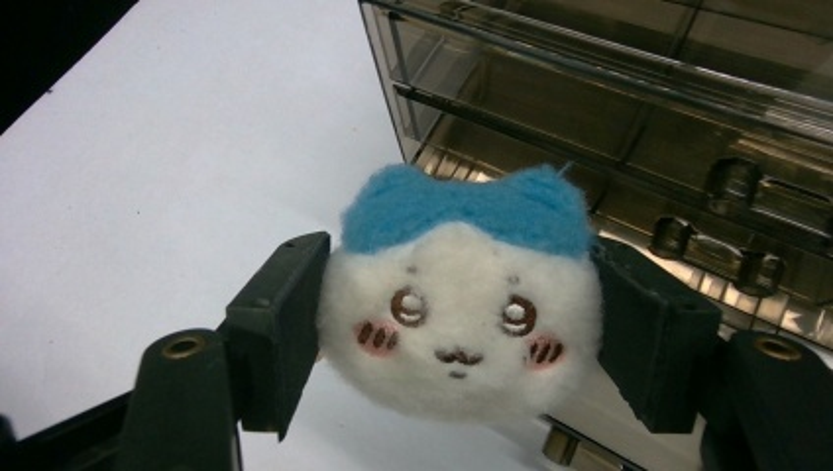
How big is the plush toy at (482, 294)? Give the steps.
Physical size ≈ 4.9 cm
Edges: (323, 292), (602, 296)
Apparent size = √((602 - 323)² + (296 - 292)²) = 279 px
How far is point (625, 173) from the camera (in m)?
0.123
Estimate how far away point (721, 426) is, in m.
0.062
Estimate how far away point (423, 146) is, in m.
0.176
